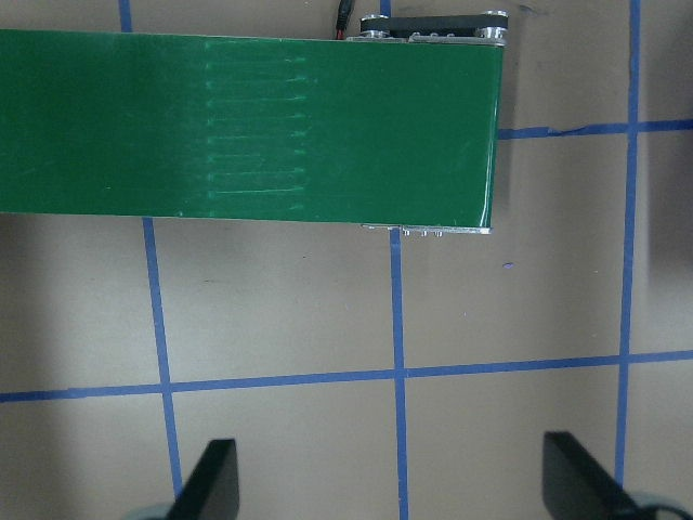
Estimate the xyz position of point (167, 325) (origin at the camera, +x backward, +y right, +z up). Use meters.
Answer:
(-0.513, -0.191, -0.071)

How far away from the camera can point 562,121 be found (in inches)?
19.26

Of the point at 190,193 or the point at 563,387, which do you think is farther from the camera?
the point at 563,387

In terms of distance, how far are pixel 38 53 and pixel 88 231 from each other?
168mm

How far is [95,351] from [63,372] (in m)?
0.04

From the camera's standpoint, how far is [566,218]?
505 millimetres

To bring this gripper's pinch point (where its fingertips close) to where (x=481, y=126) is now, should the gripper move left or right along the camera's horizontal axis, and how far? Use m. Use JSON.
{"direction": "right", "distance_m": 0.096}

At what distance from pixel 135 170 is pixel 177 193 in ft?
0.13

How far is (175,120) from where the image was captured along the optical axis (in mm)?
414

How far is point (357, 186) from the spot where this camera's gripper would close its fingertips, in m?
0.29

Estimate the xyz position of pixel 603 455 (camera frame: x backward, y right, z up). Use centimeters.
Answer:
(-54.9, 27.6, -21.9)

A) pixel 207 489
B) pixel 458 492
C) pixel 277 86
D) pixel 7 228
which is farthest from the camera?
pixel 458 492

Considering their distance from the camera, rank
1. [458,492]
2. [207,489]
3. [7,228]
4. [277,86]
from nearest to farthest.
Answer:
[207,489], [277,86], [7,228], [458,492]

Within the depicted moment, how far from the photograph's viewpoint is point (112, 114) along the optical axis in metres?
0.41

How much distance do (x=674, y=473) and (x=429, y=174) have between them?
44.9 centimetres

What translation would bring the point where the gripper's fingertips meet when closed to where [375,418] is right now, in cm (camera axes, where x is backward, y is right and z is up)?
(-37.6, 1.3, -11.3)

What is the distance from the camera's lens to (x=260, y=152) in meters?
0.42

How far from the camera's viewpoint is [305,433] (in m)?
0.54

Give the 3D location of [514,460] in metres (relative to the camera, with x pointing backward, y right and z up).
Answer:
(-0.547, 0.177, -0.224)

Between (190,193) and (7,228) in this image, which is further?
(7,228)

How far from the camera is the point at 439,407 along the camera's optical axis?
0.54 meters

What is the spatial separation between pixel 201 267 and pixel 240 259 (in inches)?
1.58

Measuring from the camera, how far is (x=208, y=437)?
535 millimetres

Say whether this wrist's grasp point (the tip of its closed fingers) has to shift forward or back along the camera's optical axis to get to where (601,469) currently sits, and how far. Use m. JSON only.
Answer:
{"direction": "back", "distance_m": 0.038}

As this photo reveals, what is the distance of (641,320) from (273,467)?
42.2 centimetres

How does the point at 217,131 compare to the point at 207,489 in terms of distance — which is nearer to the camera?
the point at 207,489

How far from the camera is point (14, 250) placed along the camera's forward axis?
496 mm
